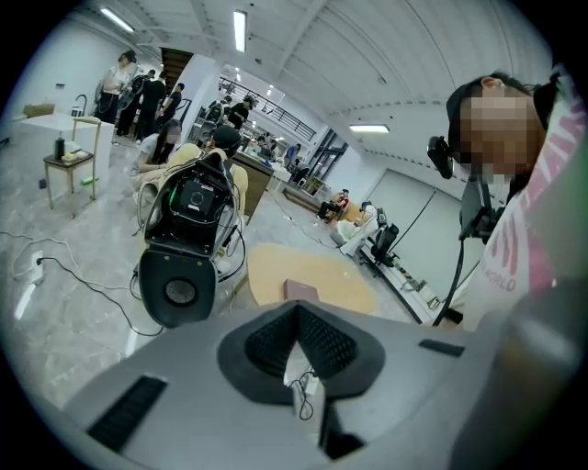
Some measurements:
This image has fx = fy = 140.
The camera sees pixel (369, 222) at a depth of 2.229 meters.
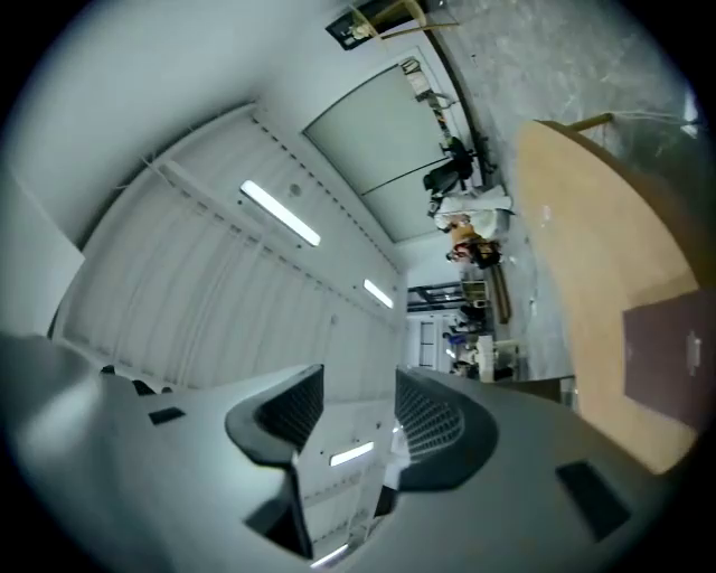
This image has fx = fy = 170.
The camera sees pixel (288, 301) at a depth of 2.023 meters.
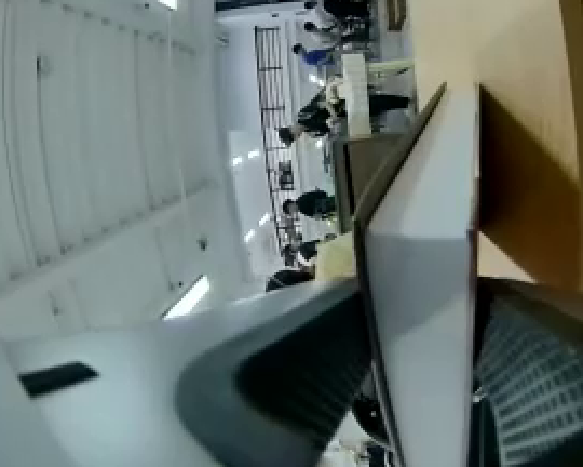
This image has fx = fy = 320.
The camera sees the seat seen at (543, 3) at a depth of 0.101 meters.
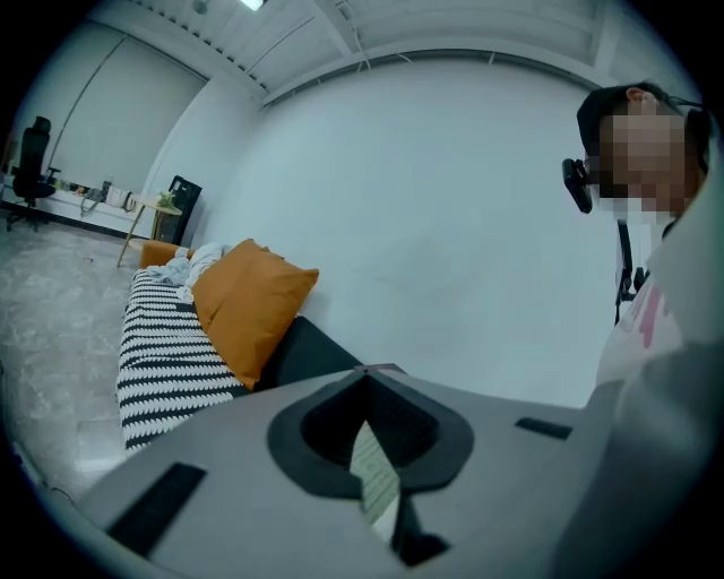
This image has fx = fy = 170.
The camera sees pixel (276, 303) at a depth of 0.554 meters.
